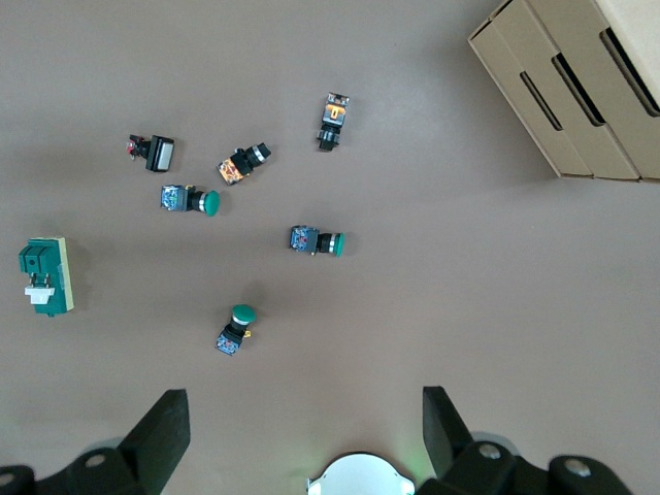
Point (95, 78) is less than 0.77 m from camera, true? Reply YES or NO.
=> YES
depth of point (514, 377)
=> 66.1 cm
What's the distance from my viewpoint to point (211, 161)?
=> 60.0 cm
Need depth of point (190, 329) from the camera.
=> 66.1 cm
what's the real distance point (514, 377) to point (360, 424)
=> 27.1 cm
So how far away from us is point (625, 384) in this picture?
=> 65.7 cm
